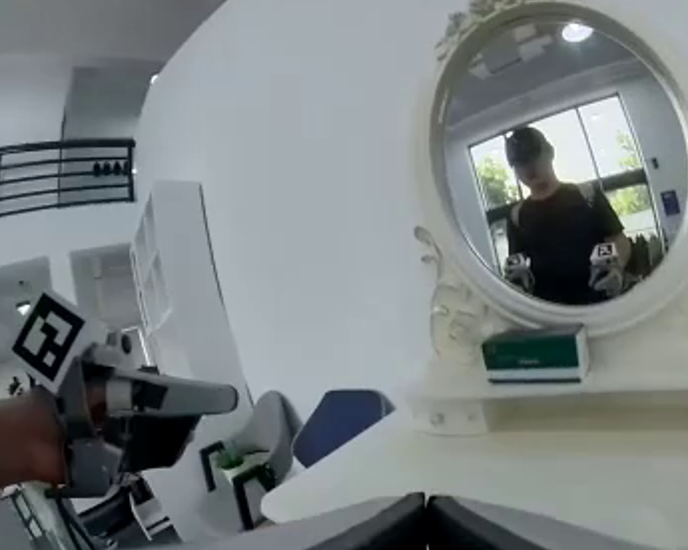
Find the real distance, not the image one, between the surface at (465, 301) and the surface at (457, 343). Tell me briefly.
Around 0.090m, point to point.
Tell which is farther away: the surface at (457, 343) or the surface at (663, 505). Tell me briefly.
It's the surface at (457, 343).
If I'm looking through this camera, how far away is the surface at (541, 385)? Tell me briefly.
Depth: 0.365m.
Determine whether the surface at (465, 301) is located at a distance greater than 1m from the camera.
no
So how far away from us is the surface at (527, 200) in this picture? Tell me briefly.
Approximately 0.492m.
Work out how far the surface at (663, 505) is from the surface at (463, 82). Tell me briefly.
Looks like 0.763m.
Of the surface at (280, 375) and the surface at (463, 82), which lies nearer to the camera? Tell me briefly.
The surface at (463, 82) is in front.
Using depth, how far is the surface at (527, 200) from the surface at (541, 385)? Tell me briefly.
roughly 0.337m
